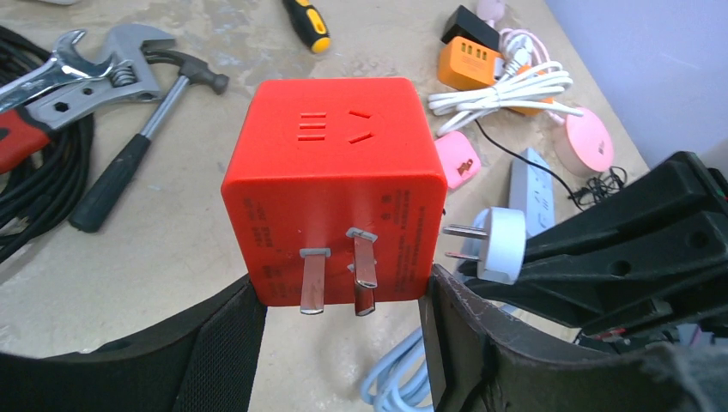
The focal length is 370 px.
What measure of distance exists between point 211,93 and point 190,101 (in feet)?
0.067

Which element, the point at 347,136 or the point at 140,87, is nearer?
the point at 347,136

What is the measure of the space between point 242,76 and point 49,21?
145mm

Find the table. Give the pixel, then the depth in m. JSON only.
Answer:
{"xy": [189, 249], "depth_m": 0.286}

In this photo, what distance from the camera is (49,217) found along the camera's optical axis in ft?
0.801

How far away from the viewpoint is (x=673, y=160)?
0.185 metres

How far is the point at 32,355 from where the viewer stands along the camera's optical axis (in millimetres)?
232

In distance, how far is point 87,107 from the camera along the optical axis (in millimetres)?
267

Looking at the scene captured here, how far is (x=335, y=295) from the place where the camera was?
0.408 ft

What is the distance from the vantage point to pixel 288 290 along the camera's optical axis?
123mm

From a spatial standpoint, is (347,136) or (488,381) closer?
(488,381)

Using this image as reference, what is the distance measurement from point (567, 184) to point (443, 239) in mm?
243

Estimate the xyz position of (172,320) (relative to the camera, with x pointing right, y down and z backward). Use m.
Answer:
(-0.049, 0.028, -0.092)

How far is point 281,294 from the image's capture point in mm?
125

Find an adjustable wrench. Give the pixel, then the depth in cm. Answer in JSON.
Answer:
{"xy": [78, 73], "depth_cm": 26.6}

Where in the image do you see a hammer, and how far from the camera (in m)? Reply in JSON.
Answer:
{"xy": [138, 154], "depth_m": 0.278}

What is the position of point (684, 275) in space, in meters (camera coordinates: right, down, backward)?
(0.146, 0.031, -0.169)

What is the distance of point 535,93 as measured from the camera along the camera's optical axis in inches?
17.06

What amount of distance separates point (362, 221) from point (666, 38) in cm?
73.0

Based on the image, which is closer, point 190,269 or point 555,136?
point 190,269
